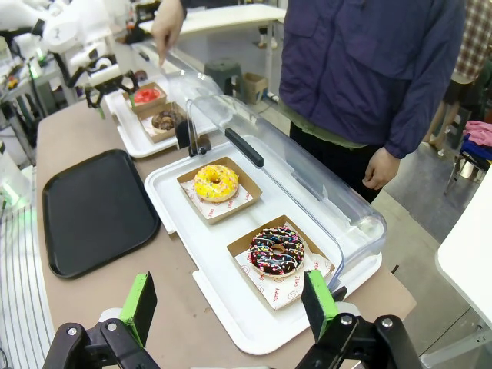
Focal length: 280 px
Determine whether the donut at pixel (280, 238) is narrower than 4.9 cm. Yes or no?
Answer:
no
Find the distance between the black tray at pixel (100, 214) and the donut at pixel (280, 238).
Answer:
roughly 39.8 cm
